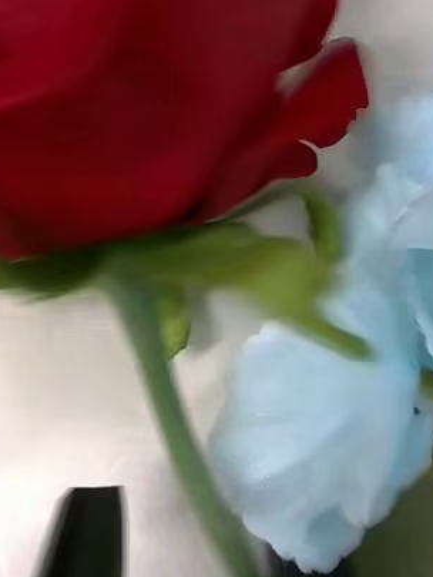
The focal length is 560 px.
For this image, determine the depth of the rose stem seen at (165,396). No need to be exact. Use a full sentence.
The distance from the camera to the rose stem seen at (165,396) comes out to 126mm.

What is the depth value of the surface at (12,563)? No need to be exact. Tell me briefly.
The surface at (12,563) sits 137mm from the camera.

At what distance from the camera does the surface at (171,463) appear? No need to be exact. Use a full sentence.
From the viewpoint of this photo, the surface at (171,463) is 129mm away.

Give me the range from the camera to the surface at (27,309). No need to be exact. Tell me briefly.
Measured from the camera, the surface at (27,309) is 126mm away.

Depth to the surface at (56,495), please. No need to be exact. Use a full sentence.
The image puts the surface at (56,495) at a depth of 133mm.

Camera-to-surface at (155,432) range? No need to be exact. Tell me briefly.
The depth of the surface at (155,432) is 128mm.

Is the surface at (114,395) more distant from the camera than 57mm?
Yes.

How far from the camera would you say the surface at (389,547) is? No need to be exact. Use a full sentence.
From where the picture was taken, the surface at (389,547) is about 128mm away.

